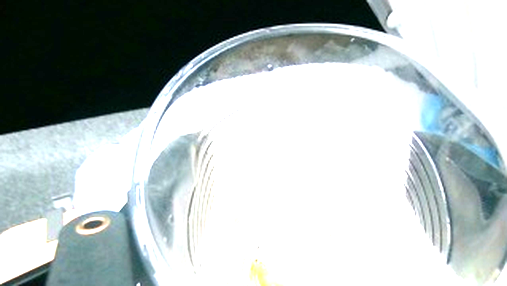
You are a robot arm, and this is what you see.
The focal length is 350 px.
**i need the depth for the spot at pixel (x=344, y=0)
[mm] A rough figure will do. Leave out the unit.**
1116

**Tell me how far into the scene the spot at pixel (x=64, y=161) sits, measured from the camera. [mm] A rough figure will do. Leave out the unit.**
1263

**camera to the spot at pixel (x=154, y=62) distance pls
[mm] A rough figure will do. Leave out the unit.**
1140

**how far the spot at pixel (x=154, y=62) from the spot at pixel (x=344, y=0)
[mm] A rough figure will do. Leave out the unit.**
656

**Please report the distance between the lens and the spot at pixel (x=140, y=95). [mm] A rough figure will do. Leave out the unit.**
1231

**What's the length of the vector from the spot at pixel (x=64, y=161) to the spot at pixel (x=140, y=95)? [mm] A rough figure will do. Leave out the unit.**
355

